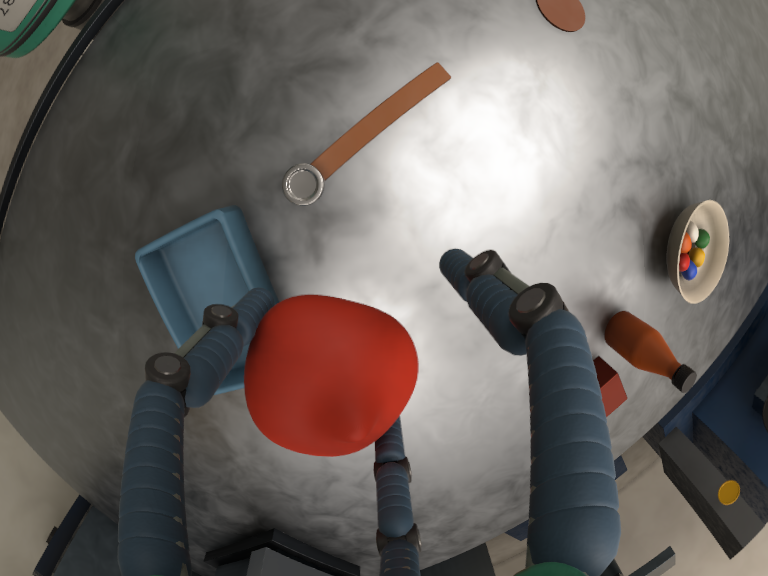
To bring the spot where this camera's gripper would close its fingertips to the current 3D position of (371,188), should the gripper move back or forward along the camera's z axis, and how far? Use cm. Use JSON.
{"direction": "forward", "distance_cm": 15.0}

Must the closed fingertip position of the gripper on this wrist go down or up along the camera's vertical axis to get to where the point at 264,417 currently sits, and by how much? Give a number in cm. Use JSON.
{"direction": "down", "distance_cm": 3.1}

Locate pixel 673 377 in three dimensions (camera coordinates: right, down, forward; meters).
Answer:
(0.325, 0.101, 0.263)

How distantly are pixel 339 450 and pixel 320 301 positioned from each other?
73 mm

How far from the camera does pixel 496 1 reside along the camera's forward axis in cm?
25.0

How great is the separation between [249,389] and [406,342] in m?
0.074

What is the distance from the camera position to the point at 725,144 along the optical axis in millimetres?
301

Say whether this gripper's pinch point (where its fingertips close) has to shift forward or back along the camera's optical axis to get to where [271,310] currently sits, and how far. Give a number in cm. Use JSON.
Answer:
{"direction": "back", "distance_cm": 2.8}

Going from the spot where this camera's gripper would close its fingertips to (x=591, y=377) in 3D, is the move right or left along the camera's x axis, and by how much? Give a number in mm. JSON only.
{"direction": "right", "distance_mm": 50}

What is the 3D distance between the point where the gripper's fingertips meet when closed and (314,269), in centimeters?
19.1

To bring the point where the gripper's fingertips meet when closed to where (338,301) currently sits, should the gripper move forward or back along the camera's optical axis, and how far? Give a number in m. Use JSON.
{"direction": "back", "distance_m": 0.026}

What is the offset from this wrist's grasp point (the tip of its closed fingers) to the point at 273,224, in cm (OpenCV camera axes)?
(-10.3, -9.1, 15.6)

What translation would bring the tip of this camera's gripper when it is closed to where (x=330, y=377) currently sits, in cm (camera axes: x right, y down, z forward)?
(-1.2, 0.9, -3.8)

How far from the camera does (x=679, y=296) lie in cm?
38.2

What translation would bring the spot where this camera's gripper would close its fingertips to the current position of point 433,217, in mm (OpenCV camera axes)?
(59, -98, 163)

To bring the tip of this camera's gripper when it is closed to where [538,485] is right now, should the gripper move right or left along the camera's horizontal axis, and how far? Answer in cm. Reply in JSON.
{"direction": "right", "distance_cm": 3.5}

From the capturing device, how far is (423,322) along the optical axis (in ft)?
1.198

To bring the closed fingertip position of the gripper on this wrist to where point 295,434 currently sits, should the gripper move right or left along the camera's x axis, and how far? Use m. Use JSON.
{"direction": "left", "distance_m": 0.030}

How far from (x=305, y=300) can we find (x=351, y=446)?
2.87 inches

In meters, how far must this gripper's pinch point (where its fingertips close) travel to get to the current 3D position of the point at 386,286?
0.187
